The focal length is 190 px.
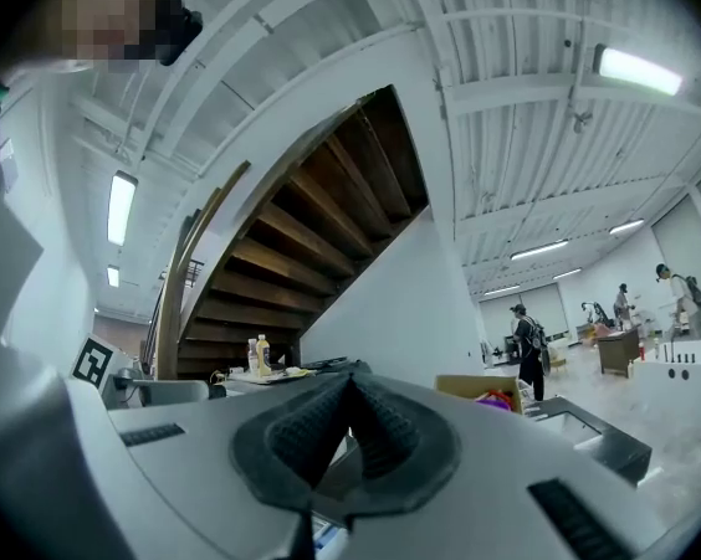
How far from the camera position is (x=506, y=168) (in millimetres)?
1438

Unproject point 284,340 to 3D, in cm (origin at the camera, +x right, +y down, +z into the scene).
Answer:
(-77.1, 70.0, 205.3)

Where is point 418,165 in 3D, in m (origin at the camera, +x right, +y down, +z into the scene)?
(0.577, -0.994, 1.431)

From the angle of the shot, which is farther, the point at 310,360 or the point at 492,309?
the point at 492,309

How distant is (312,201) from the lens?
1.127 metres

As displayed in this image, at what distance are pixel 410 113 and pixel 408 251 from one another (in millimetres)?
1231

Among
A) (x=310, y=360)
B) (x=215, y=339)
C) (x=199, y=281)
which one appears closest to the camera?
(x=199, y=281)

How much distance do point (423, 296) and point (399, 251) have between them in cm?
51.7

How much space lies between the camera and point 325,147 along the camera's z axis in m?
0.935

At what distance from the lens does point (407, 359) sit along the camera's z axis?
1.631 metres

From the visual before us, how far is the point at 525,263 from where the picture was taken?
3.256m

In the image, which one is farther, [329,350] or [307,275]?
[329,350]

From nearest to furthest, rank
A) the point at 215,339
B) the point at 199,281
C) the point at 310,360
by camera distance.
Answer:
the point at 199,281 → the point at 215,339 → the point at 310,360

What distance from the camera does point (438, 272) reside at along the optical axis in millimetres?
1713

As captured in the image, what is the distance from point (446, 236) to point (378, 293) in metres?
1.094

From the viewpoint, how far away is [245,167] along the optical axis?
107.0 cm

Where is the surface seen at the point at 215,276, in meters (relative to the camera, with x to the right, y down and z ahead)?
(-0.830, -0.026, 1.025)

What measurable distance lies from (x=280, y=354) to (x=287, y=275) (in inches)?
49.70

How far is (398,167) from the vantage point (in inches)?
56.70

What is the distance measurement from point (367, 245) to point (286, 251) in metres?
0.776

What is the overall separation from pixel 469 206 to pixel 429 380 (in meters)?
2.076

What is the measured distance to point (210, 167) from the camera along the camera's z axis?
1020 mm

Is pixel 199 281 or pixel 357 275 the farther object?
pixel 357 275
